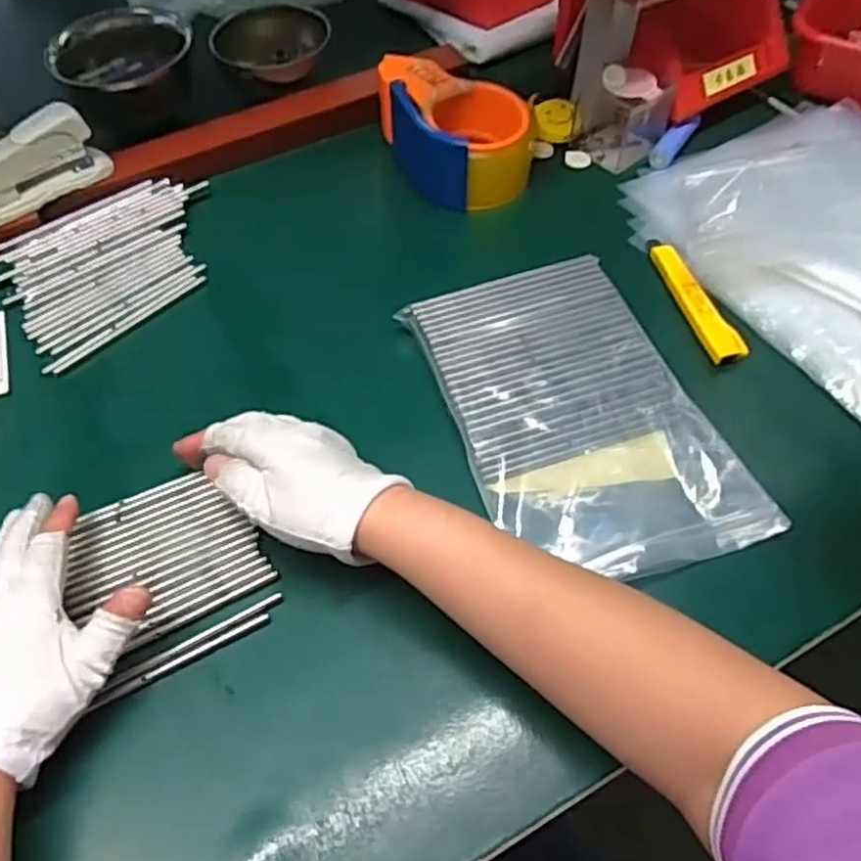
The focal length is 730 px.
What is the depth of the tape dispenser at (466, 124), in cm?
61.2
